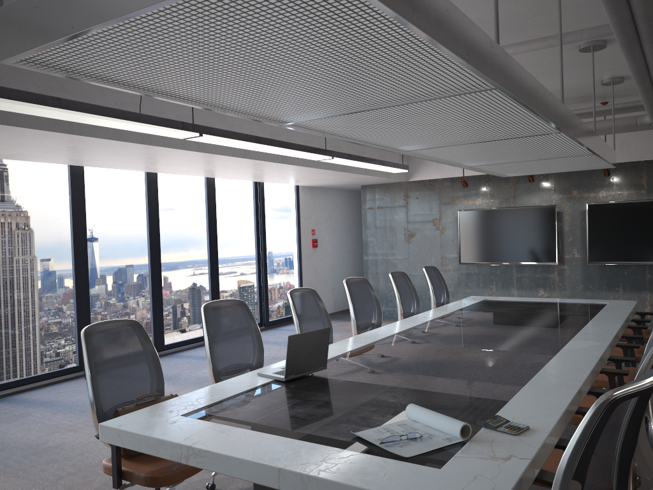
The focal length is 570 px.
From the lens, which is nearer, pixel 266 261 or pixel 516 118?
pixel 516 118

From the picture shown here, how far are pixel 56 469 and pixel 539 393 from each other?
3.36 metres

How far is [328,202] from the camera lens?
456 inches

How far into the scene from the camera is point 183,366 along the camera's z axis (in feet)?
23.7

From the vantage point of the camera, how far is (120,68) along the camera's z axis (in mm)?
2263

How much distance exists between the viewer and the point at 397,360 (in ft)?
12.6

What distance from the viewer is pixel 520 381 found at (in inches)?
126

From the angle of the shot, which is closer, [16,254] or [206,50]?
[206,50]

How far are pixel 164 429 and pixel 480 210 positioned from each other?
7.89m

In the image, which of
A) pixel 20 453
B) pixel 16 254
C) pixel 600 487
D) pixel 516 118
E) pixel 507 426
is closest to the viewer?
pixel 600 487

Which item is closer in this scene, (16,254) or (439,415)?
(439,415)

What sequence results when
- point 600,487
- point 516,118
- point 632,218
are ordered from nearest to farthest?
1. point 600,487
2. point 516,118
3. point 632,218

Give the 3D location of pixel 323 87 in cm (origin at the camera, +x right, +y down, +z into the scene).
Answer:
(-1, -74, 267)

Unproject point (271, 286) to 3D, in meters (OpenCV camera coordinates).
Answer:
(-0.97, 0.73, 10.03)

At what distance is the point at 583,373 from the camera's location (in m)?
3.31

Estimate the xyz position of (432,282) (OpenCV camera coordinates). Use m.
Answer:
(1.31, 0.47, 7.03)

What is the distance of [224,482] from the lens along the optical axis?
3.76 meters

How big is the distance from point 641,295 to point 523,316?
405 cm

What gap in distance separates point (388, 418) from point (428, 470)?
60 cm

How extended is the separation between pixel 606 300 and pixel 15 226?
6.69m

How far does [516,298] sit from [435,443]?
16.2 ft

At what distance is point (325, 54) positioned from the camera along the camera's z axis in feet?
7.15

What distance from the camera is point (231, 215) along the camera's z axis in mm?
9281
